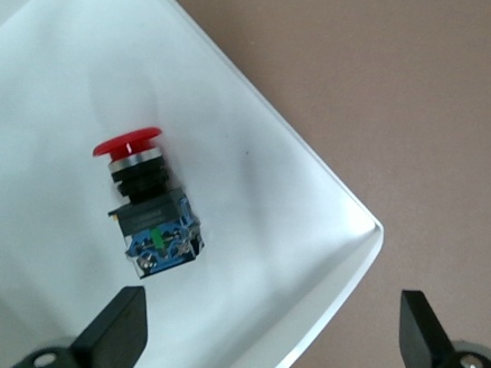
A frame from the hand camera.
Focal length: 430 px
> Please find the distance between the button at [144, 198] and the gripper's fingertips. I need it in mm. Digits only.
109
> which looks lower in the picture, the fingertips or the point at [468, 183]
the fingertips
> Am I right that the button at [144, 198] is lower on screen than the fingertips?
no
